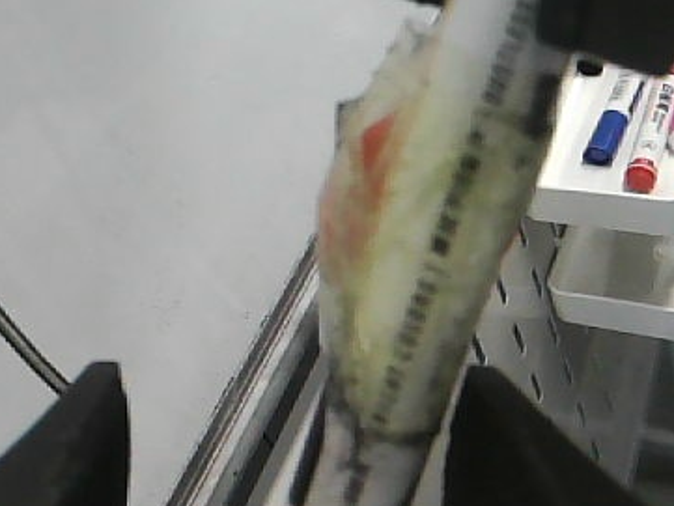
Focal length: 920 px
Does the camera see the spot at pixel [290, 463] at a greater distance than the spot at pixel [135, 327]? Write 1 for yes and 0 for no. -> 1
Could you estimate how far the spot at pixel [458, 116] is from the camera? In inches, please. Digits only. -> 3.5
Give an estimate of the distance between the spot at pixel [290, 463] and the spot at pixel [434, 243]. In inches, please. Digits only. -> 9.0
